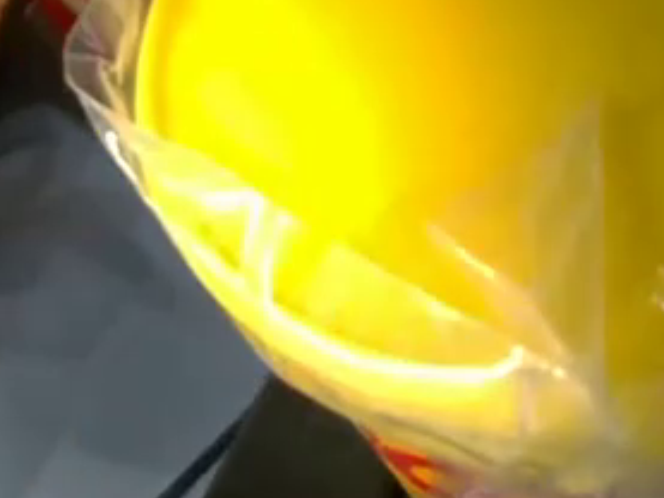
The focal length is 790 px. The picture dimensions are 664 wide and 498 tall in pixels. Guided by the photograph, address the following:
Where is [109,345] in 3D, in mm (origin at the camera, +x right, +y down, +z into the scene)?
(-76, 34, 301)

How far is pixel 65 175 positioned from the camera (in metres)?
0.346

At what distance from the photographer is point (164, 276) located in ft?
1.021

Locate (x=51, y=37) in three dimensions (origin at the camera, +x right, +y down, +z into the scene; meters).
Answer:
(-0.123, -0.096, 0.378)

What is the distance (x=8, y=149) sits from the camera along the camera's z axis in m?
0.359

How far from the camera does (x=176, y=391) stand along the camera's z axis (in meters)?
0.286

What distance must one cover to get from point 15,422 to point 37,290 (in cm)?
5.0

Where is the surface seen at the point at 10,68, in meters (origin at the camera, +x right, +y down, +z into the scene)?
(-0.141, -0.082, 0.381)

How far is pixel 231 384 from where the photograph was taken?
0.925ft

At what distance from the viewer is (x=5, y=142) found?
14.25 inches

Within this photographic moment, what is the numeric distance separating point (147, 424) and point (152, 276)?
5.7cm

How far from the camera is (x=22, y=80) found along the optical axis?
37.7cm

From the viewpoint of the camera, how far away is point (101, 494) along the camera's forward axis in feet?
0.898

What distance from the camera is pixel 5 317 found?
31.8 cm
